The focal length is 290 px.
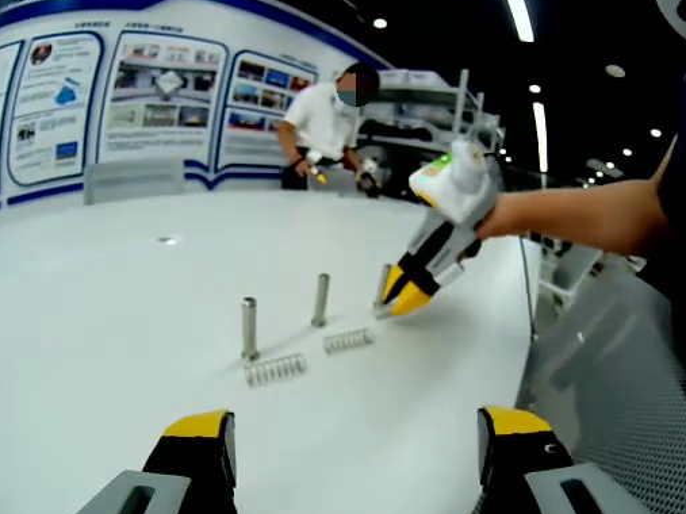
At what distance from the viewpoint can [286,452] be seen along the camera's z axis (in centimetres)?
15.1

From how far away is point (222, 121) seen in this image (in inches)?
79.19

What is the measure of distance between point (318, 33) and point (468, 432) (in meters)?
3.27

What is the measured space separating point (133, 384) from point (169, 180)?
1003mm

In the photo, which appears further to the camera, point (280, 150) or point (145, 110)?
point (280, 150)

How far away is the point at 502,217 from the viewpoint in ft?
0.90

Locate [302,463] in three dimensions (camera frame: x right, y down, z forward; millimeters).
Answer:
(-27, 129, 145)

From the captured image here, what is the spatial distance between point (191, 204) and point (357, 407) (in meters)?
0.84

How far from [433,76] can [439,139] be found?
0.67 meters

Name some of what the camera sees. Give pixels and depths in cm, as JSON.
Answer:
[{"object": "person", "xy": [324, 125], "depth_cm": 155.2}]

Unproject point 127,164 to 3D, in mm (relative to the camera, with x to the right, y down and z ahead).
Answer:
(-783, -355, 791)

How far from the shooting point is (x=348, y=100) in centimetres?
144.4

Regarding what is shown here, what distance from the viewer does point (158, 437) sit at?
0.435ft

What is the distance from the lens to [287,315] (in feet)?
1.03

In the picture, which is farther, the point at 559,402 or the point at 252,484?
the point at 559,402

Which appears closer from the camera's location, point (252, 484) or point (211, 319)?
point (252, 484)

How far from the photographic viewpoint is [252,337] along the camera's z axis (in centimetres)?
22.5

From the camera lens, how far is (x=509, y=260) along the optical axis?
2.624 feet
